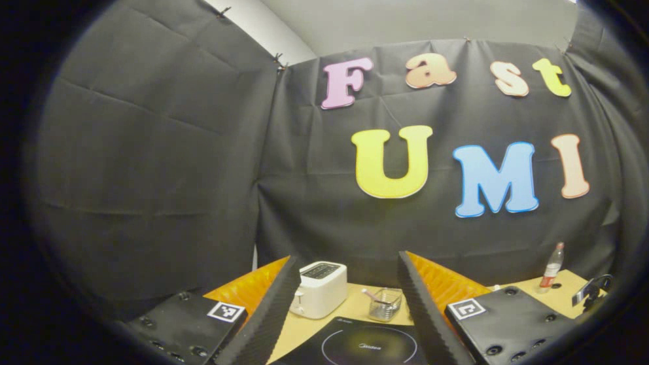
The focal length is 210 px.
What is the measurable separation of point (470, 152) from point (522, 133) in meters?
0.294

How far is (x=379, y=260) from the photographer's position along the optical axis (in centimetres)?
81.2

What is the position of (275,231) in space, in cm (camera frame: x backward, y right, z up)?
(-102.7, -25.5, -28.9)

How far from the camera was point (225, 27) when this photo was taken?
81.7 cm

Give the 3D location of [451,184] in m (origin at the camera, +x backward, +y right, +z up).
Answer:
(-0.717, 0.495, -0.017)

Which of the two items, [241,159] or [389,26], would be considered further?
[389,26]

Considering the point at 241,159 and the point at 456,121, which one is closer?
the point at 456,121

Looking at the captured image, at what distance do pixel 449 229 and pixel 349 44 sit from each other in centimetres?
307.7

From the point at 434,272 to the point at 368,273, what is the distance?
822 millimetres

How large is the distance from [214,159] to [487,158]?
1.180 meters

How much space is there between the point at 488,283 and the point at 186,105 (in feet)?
5.025

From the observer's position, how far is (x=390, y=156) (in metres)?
0.855

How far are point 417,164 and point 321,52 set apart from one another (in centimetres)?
304.4

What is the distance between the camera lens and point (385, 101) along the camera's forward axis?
2.972 ft

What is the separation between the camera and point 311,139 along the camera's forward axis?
1059 mm

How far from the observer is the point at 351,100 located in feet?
3.281

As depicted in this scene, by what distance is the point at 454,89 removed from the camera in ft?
2.434

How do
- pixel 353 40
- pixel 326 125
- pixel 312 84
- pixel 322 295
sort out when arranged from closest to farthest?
pixel 322 295 < pixel 326 125 < pixel 312 84 < pixel 353 40

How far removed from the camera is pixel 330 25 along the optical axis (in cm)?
210.9

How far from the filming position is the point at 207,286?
70.6 cm

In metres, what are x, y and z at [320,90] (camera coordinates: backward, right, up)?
(-1.117, -0.034, 0.608)

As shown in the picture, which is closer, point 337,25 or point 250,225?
point 250,225

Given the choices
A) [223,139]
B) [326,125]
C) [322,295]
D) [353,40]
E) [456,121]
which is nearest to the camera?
[322,295]
